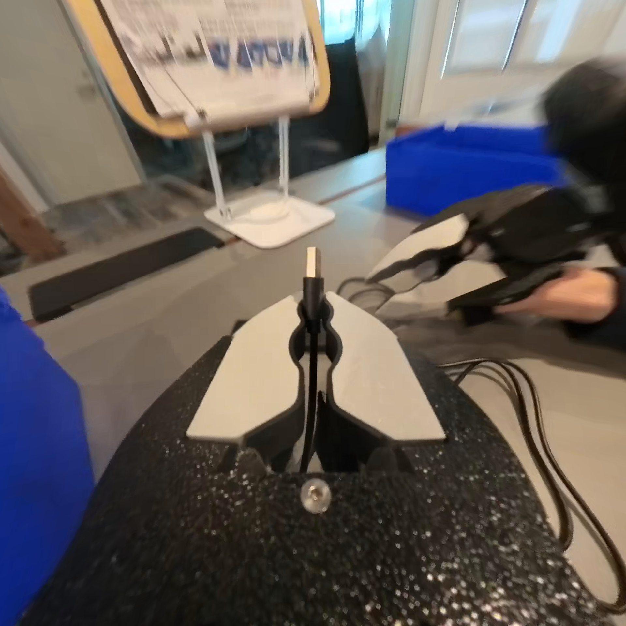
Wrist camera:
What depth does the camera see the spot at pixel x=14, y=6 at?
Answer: About 2.083 metres
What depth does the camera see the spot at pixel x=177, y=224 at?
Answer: About 0.496 metres
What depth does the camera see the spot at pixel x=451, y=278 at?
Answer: About 0.199 metres
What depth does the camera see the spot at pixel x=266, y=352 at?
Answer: About 0.089 metres
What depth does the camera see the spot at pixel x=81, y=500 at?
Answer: About 0.149 metres
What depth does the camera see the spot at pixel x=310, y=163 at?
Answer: About 1.026 metres
